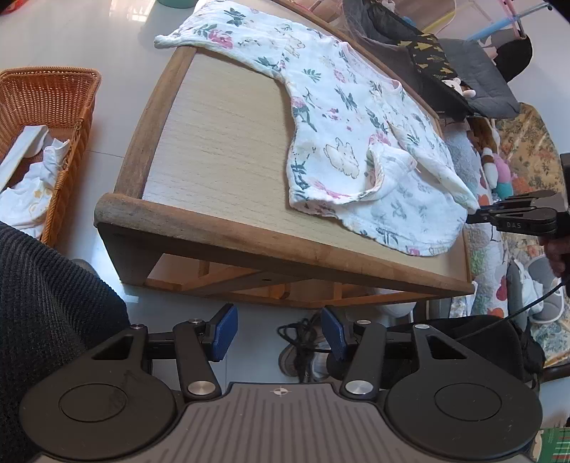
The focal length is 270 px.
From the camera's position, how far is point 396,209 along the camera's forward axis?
261 mm

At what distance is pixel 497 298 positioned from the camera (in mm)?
743

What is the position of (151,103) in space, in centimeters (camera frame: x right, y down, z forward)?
(-8.6, -9.3, 14.3)

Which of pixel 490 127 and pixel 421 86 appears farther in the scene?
pixel 490 127

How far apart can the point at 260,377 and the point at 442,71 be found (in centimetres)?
129.9

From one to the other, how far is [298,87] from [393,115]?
0.592 feet

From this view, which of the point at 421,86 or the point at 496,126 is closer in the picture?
the point at 421,86

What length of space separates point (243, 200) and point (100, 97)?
722 millimetres

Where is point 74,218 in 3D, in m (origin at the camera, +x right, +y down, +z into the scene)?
(-0.462, -0.058, 0.459)

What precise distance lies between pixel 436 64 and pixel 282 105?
108.4 centimetres

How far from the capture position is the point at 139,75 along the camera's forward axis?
61.0cm

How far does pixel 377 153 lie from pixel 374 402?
0.254 metres

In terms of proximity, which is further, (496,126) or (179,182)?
(496,126)

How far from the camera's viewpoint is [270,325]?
68.0cm

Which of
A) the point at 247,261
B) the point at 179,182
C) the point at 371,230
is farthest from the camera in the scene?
the point at 371,230

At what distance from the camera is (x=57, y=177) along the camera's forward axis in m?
0.315

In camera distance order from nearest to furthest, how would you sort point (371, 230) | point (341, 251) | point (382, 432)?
1. point (382, 432)
2. point (341, 251)
3. point (371, 230)

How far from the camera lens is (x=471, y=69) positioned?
80.4 centimetres

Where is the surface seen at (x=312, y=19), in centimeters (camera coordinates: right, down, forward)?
(4.8, -35.5, 30.3)

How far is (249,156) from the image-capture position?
18.0 centimetres

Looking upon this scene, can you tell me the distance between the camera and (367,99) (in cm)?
28.9

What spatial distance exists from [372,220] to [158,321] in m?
0.503

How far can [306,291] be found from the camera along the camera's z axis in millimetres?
700
